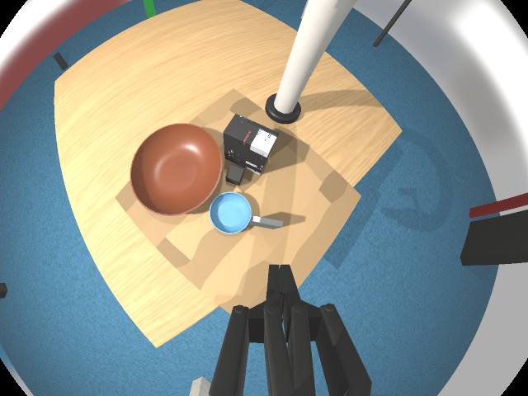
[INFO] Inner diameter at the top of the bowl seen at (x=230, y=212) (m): 0.076
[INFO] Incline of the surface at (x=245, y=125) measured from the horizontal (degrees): 0
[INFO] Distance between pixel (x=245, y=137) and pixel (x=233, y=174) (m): 0.090
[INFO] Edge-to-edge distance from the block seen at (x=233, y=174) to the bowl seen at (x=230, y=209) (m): 0.021
